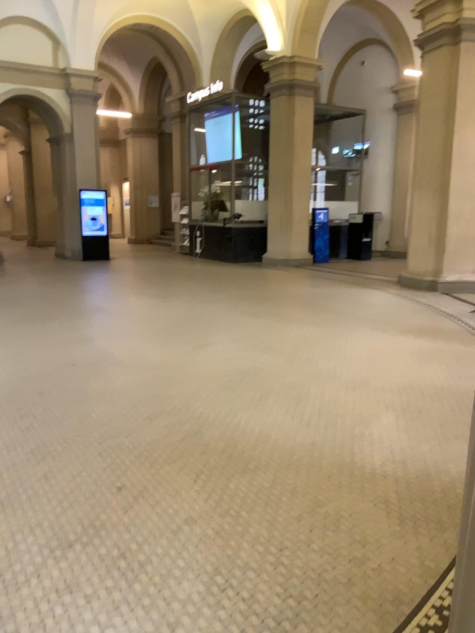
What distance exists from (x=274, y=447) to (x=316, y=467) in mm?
317

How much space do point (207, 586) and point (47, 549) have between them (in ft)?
2.29

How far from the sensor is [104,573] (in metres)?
2.01

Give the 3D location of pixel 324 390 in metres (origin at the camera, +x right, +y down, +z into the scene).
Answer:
(0.65, 0.58, 4.03)

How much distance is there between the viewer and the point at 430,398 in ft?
12.8

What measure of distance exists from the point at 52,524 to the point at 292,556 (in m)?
1.05

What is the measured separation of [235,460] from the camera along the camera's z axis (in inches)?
115

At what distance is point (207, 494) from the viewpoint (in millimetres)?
2572

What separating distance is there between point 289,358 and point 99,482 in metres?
2.49

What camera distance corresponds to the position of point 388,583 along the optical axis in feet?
6.46

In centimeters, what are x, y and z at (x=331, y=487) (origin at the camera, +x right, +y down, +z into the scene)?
(47, 87, 265)

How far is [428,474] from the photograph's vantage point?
278 cm

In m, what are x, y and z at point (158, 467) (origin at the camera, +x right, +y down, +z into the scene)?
(-0.43, 0.82, 2.83)

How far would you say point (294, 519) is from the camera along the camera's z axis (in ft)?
7.78

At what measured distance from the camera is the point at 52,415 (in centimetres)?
351

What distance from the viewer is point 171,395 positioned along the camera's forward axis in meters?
3.90

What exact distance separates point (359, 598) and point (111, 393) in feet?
8.20
